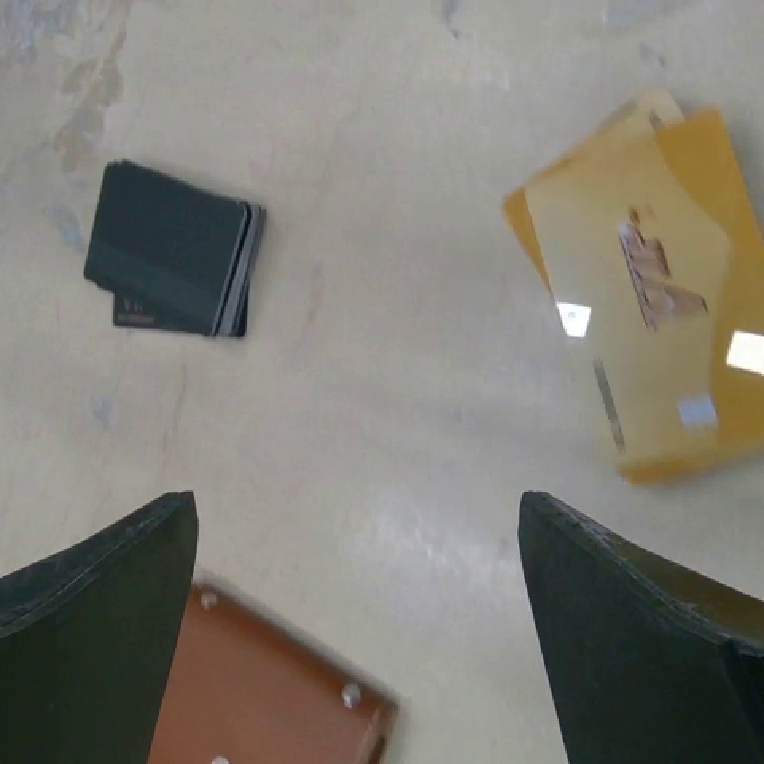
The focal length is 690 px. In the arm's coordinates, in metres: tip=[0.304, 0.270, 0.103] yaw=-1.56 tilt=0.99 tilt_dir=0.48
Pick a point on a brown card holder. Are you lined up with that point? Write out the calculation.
Brown card holder: at (263, 704)
Where the gripper would land if lowered vertically: (514, 479)
Error right in the image ≈ -0.094 m
Error up in the image ≈ -0.089 m
Image right, in the arm's axes = (cos(yaw), sin(yaw)) = (cos(-1.56), sin(-1.56)) = (0.011, -1.000)
Image up, in the arm's axes = (-sin(yaw), cos(yaw)) = (1.000, 0.011)
Move = error right · image right + error up · image up = -0.094 · (0.011, -1.000) + (-0.089) · (1.000, 0.011) = (-0.090, 0.093) m
New position = tip + move = (0.304, 0.270) + (-0.090, 0.093) = (0.214, 0.363) m
Length of the move = √((-0.090)² + 0.093²) = 0.129 m
Lined up (within 0.02 m)? 0.129 ≥ 0.02, so no
